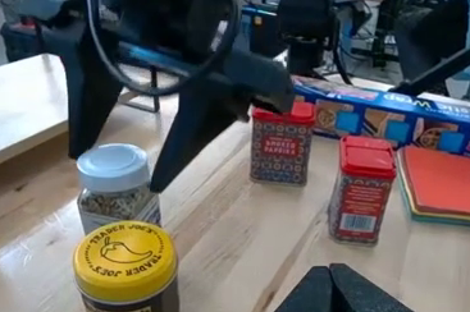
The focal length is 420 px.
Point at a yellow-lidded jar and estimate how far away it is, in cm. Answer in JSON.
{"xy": [124, 260], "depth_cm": 20.2}
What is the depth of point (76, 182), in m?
0.436
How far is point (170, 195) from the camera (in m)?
0.434
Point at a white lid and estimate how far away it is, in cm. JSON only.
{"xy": [113, 165], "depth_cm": 26.8}
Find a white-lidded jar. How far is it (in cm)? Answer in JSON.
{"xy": [117, 198], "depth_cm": 27.0}
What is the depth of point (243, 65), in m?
0.233
